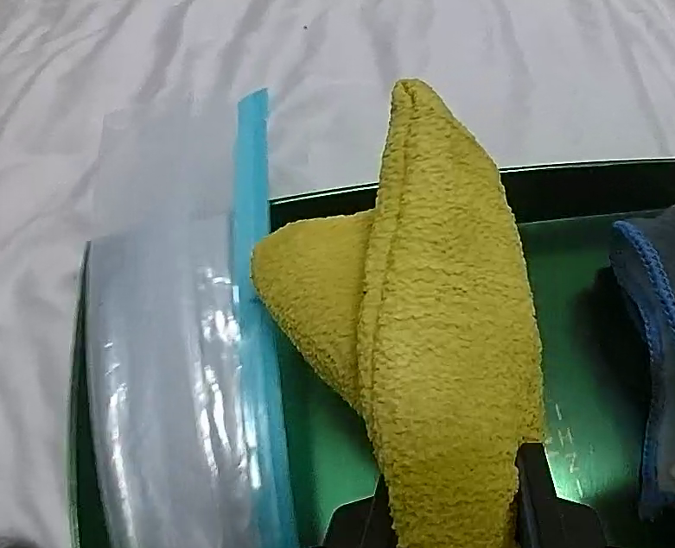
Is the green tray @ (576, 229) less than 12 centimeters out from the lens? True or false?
False.

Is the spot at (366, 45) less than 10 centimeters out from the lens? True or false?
False.

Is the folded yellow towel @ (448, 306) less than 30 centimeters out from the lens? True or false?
True.

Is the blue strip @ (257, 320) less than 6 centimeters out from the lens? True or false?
False.

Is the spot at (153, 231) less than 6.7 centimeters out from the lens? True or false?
False.

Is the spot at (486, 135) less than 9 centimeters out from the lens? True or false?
False.

